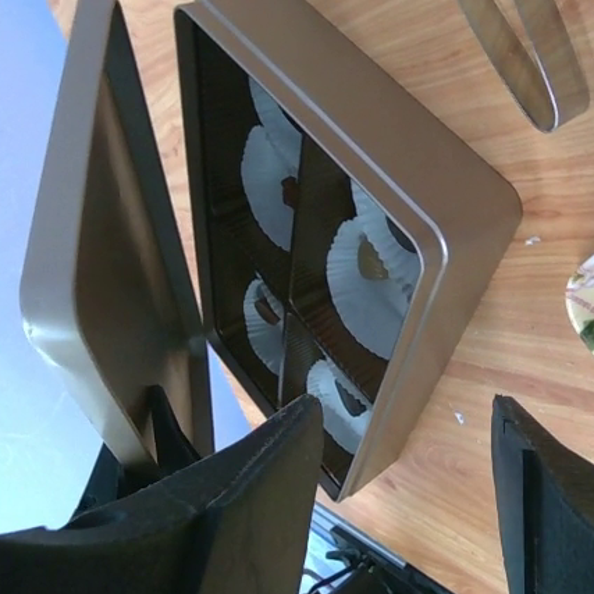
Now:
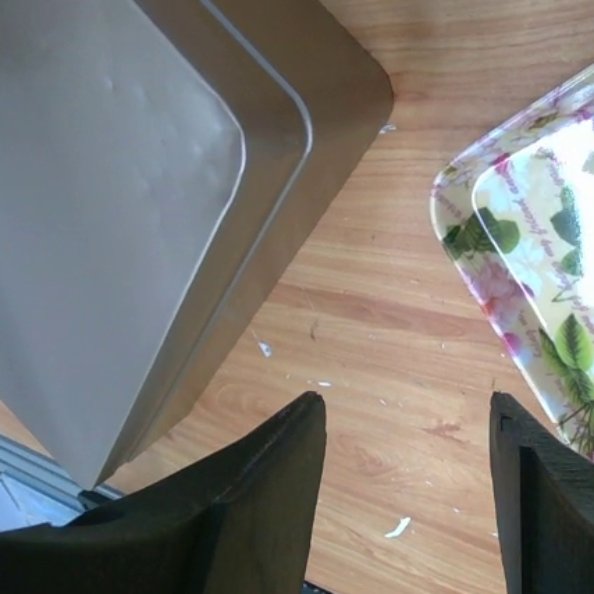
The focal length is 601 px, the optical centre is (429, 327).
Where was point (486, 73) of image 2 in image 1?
out of view
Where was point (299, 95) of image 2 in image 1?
[449, 234]
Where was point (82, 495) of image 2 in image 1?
[333, 531]
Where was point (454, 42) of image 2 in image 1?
[576, 171]
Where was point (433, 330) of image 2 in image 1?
[590, 406]
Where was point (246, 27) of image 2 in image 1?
[411, 188]
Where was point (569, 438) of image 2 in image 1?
out of view
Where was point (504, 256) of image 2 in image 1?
out of view
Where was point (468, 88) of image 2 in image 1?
[591, 206]
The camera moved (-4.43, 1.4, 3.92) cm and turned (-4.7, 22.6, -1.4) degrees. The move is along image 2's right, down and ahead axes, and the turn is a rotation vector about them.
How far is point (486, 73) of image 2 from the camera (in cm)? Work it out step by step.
Match in image 1: out of view, so can't triangulate
Depth by eye ≈ 20.4 cm
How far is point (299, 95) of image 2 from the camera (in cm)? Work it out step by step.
Match in image 1: (449, 234)
Lens distortion: small
With the camera's turn undone = (449, 234) rotated by (4.7, -22.6, 1.4) degrees = (203, 171)
Disparity in x = 203 - 299 = -96 px
Pixels from centre = 203 - 429 = -226 px
Depth = (focal length × move right - pixels from centre × move ahead) / disparity = (601 × (-4.43) - (-226) × 3.92) / (-96) = (-2662.43 - (-885.92)) / (-96) = -1776.51 / (-96) = 18.5 cm
